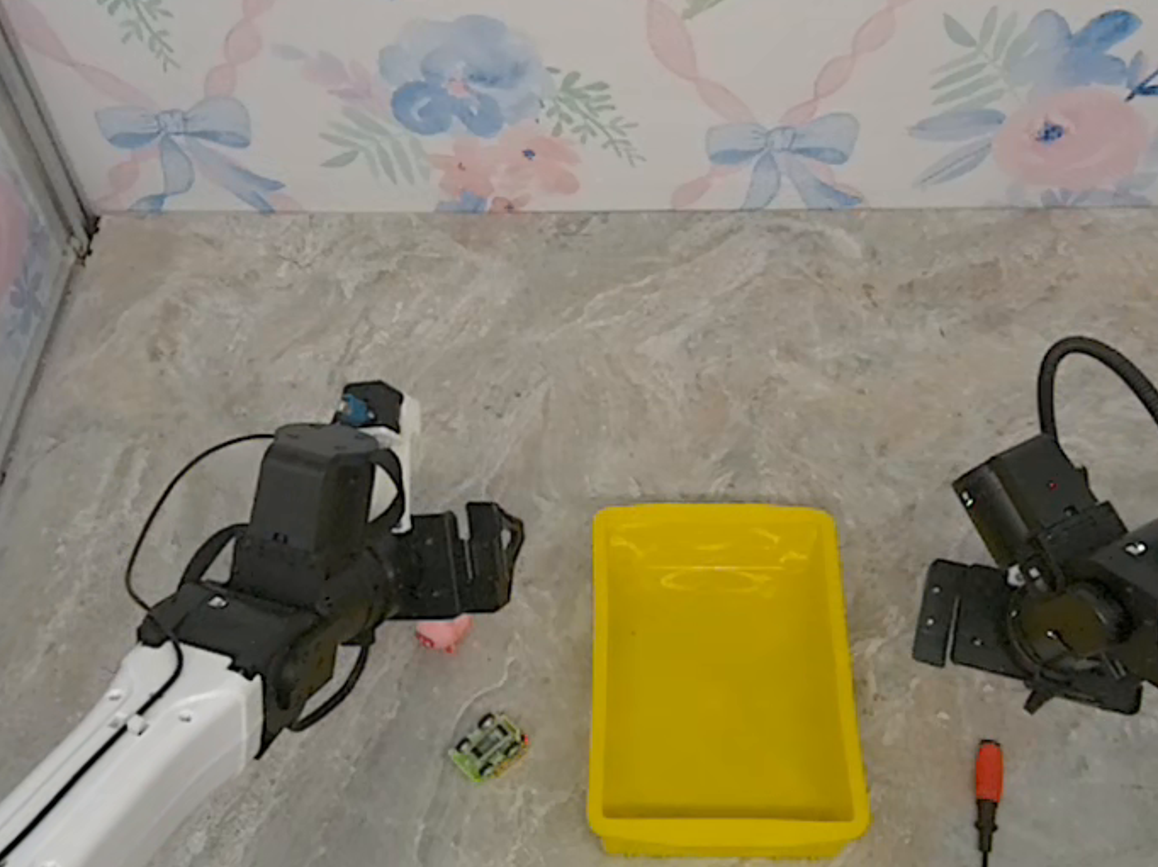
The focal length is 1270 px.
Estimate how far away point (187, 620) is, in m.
0.61
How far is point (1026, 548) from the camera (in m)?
0.69
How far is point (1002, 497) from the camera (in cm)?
71.2
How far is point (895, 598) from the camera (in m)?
0.98
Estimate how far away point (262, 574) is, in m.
0.66
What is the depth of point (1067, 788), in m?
0.89
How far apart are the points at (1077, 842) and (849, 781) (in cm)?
17.8
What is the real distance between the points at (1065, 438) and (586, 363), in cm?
41.3
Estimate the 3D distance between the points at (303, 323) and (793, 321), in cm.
44.6
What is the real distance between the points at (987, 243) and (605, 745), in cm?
63.8
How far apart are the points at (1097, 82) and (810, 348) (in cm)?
35.4
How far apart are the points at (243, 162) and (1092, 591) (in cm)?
88.2
